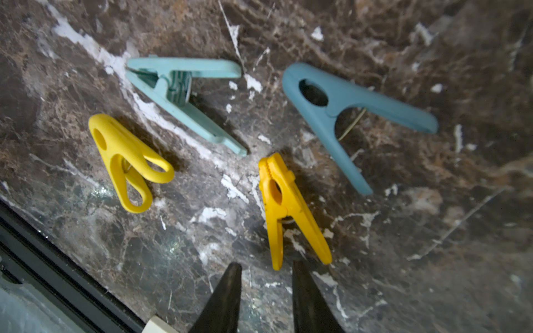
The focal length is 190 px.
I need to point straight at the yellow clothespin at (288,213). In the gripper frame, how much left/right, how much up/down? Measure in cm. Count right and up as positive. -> (1.0, 3.0)
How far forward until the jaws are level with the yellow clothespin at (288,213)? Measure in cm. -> 0.7
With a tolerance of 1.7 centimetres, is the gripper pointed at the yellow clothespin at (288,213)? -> No
